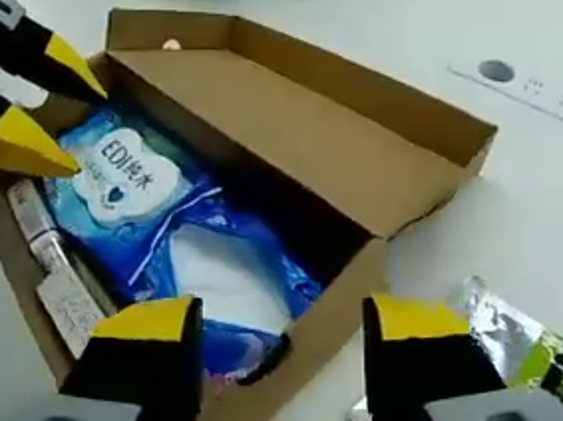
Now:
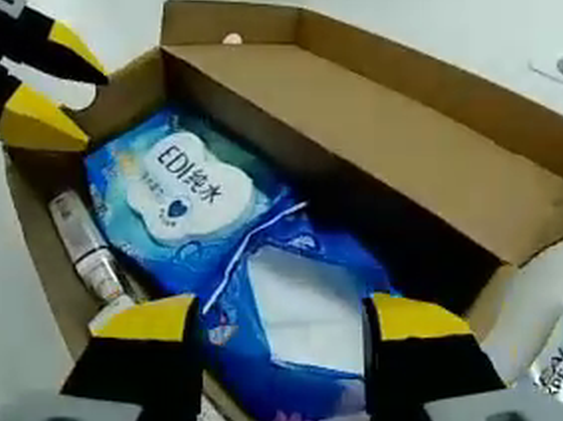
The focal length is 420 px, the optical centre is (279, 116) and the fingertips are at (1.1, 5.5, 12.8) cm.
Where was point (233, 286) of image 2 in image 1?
[157, 258]
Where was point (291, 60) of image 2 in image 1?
[222, 64]
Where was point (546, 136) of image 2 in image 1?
[448, 130]
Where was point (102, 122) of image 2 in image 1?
[54, 117]
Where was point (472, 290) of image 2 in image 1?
[344, 260]
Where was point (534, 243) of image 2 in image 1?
[403, 220]
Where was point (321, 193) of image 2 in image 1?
[234, 180]
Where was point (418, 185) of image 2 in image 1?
[314, 173]
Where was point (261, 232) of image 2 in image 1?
[182, 212]
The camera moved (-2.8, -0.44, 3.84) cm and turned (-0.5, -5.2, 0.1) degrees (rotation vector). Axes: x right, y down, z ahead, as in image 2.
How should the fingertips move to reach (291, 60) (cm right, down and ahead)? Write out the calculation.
Same point in image 1: (222, 64)
Lens distortion: small
With the camera's turn undone = (222, 64) rotated by (0.5, 5.2, -0.1) degrees = (260, 61)
Disparity in x = 260 - 291 = -31 px
Pixels from centre = 260 - 279 = -19 px
Depth = (focal length * move right - pixels from centre * move ahead) / disparity = (420 * (-2.8) - (-19) * 3.84) / (-31) = (-1176 - (-72.96)) / (-31) = -1103.04 / (-31) = 35.6 cm
Right of the camera = (x - centre x) * depth / focal length = (291 - 279) * 35.6 / 420 = 1.0 cm
Down from the camera = (y - centre y) * depth / focal length = (60 - 116) * 35.6 / 420 = -4.7 cm
Offset = (right, down, depth) - fingertips = (1.0, -4.7, 35.6) - (1.1, 5.5, 12.8) = (-0.1, -10.2, 22.8) cm
Between the fingers? no
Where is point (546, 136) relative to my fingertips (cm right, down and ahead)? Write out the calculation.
Same point in image 1: (448, 130)
Lens distortion: too large to triangulate
Depth: about 25.0 cm
Right of the camera: about 18.5 cm
Down from the camera: about 1.4 cm
Offset = (right, down, depth) - fingertips = (18.5, 1.4, 25.0) - (1.1, 5.5, 12.8) = (17.4, -4.1, 12.2) cm
Between the fingers? no
